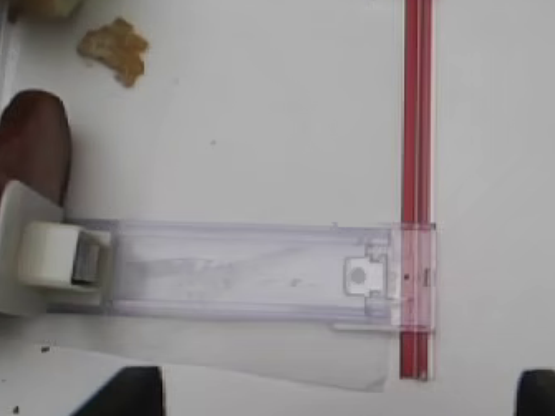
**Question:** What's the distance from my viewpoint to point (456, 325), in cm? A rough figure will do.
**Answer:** About 28cm.

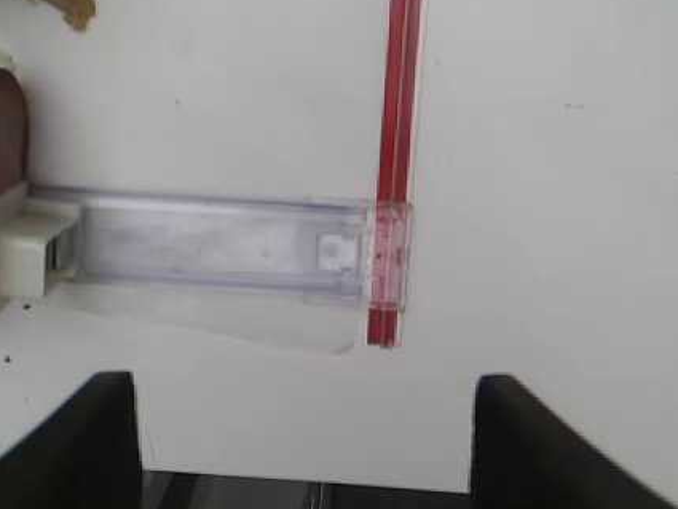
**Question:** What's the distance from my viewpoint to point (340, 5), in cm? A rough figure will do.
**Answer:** About 25cm.

